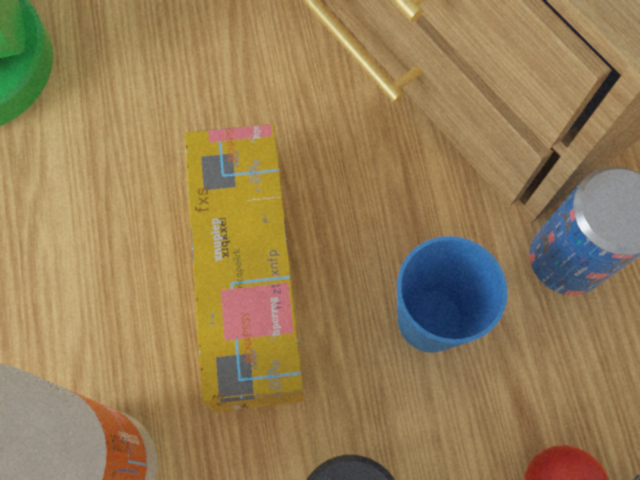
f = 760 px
[INFO] depth to the box seen at x=241, y=270: 56.1cm
[INFO] d_depth(the cup seen at x=449, y=294, the can seen at x=590, y=233): 10.0cm
[INFO] the box seen at x=241, y=270 distance from the can seen at x=590, y=233: 24.9cm
[INFO] estimated depth of the spot at pixel x=411, y=34: 59.9cm
[INFO] the spot at pixel x=141, y=31 camera depth: 70.7cm
[INFO] depth offset the spot at pixel x=298, y=5 relative to the spot at pixel x=637, y=200: 19.0cm
[INFO] front-most of the spot at pixel x=450, y=240, the spot at pixel x=607, y=31: The spot at pixel x=607, y=31
[INFO] the spot at pixel x=404, y=313 camera distance: 52.2cm
